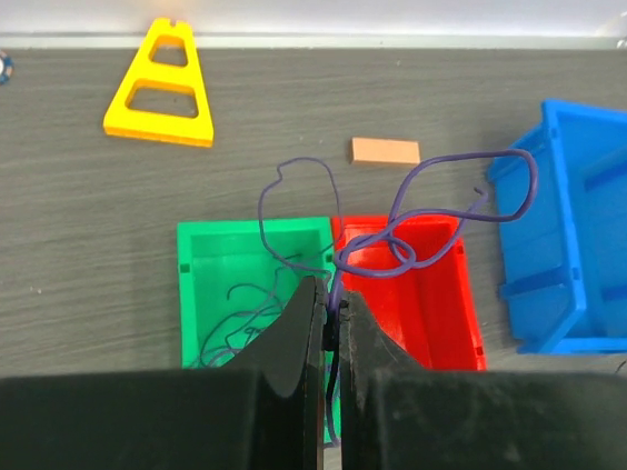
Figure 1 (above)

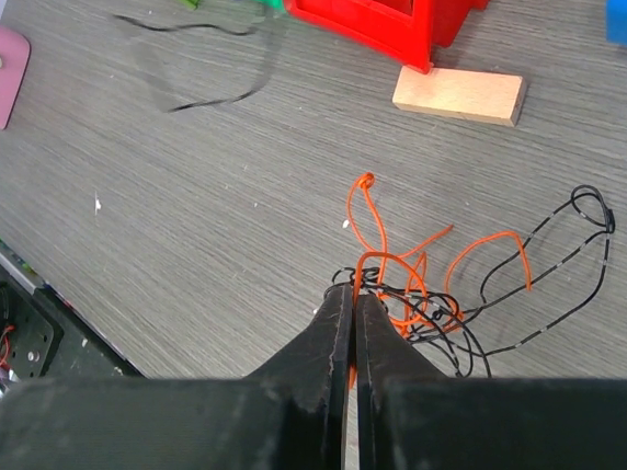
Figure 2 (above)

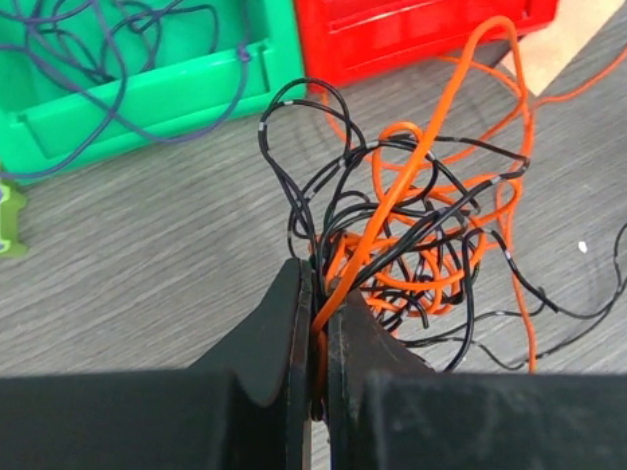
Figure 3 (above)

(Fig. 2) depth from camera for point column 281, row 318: 33.6 centimetres
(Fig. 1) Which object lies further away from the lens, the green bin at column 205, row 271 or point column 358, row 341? the green bin at column 205, row 271
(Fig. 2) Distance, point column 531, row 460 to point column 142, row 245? 43.4 centimetres
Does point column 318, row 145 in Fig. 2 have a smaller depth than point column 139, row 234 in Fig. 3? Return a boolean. false
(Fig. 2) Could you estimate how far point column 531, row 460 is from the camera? 2.9 centimetres
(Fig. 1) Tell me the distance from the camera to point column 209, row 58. 49.5 centimetres
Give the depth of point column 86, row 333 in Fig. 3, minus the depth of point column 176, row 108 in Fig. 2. -17.8 centimetres
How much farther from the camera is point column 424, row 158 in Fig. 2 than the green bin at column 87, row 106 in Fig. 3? 7.4 centimetres
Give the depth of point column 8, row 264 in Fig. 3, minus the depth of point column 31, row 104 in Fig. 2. -32.1 centimetres
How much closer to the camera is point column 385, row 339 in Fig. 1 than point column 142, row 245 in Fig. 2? 33.5 centimetres
